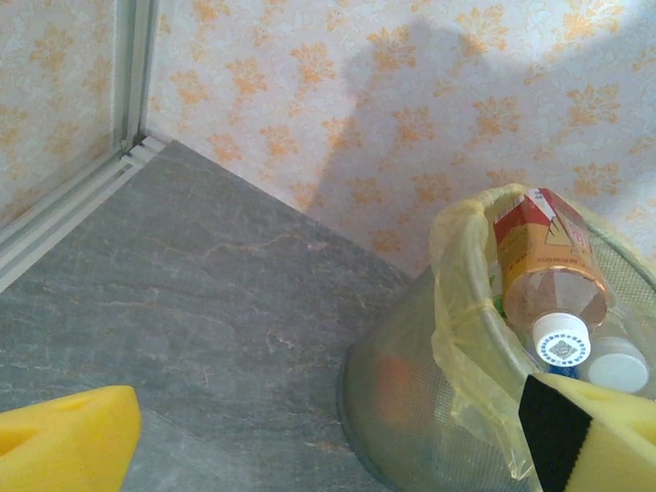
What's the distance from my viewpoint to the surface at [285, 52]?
48.4 centimetres
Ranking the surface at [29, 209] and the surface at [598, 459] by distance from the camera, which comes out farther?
The surface at [29, 209]
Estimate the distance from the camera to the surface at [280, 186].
62.7 centimetres
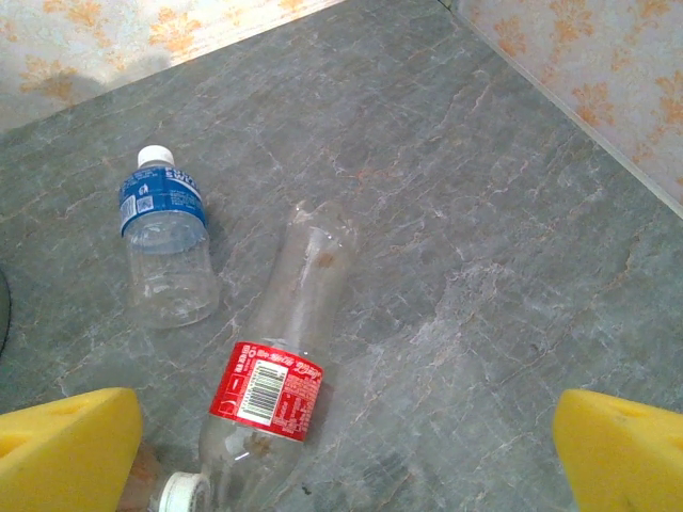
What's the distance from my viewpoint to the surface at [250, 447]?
23.5 centimetres
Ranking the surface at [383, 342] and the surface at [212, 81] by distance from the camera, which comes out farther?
The surface at [212, 81]
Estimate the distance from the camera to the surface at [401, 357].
30.5 centimetres
